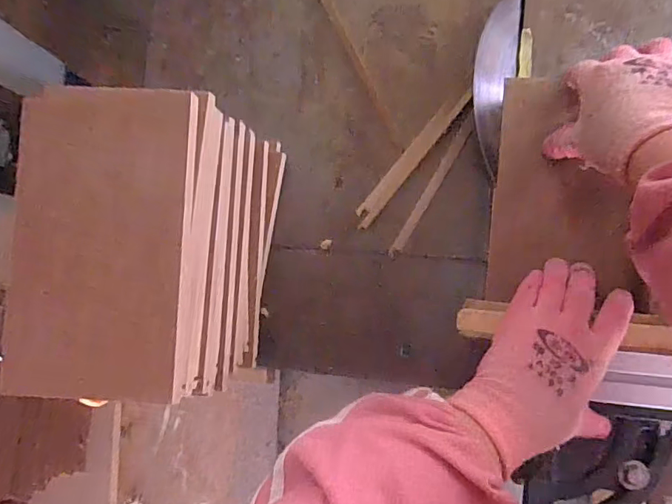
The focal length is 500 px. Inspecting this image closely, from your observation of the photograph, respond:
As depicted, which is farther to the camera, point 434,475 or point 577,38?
point 577,38

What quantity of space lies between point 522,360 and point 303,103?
31.2cm

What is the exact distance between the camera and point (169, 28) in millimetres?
538

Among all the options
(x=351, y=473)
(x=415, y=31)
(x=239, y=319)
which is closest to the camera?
(x=351, y=473)

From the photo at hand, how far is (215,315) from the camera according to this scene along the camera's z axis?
37.9cm

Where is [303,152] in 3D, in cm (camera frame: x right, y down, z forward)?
(-3.0, -9.3, 48.3)

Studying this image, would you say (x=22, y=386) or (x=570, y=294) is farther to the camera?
(x=22, y=386)

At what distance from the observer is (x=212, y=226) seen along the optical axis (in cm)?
37.1

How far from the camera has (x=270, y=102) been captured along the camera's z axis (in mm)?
499

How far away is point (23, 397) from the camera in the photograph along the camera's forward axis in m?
0.52

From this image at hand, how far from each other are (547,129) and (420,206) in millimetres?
130

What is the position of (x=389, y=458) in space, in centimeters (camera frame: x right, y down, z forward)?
(3.0, 11.7, 27.4)

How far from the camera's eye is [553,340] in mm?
341

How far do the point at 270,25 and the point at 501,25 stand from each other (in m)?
0.22

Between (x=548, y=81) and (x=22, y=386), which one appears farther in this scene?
(x=22, y=386)

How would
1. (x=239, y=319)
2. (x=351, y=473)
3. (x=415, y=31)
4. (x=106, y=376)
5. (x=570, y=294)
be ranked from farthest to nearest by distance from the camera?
(x=106, y=376) > (x=415, y=31) > (x=239, y=319) > (x=570, y=294) > (x=351, y=473)

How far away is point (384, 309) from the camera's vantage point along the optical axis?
0.44 m

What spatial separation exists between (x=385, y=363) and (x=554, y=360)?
14.9cm

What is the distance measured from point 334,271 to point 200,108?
0.18 meters

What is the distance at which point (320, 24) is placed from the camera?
50.2cm

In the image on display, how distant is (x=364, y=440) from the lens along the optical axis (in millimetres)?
284

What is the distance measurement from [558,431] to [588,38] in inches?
13.35

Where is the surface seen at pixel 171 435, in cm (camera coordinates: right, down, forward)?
(-23.6, 26.6, 72.7)
